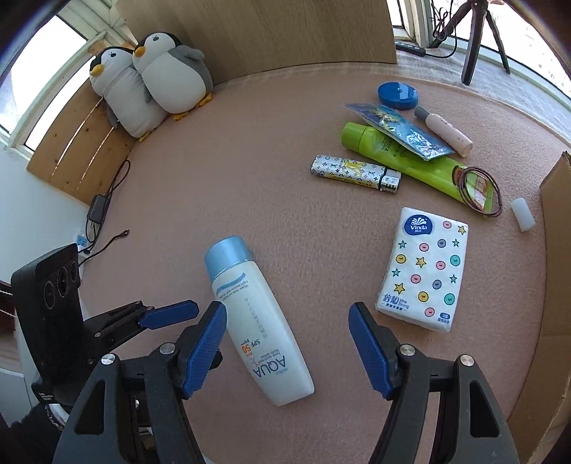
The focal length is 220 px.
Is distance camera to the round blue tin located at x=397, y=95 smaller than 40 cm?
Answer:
Yep.
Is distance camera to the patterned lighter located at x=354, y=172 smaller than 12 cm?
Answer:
Nope.
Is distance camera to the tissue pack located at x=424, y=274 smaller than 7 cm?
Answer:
Nope.
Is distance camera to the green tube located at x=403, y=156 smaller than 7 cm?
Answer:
Nope.
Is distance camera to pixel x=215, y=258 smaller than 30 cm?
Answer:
Yep.
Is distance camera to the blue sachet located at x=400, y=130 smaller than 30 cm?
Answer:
Yep.
